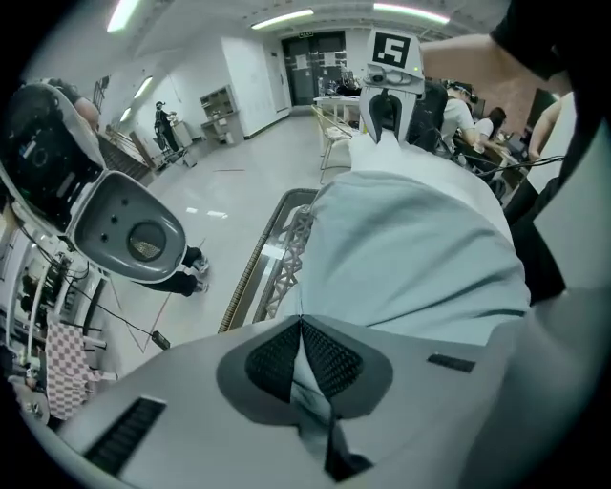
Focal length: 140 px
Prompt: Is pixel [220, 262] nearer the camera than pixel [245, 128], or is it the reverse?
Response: Pixel [220, 262]

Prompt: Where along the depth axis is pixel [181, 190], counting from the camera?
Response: 1.94 meters

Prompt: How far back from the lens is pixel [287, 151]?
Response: 2.09 meters

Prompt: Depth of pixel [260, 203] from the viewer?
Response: 1.42 meters

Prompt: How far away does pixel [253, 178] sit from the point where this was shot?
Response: 1.73 meters

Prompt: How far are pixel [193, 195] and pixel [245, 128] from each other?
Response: 2.11 meters

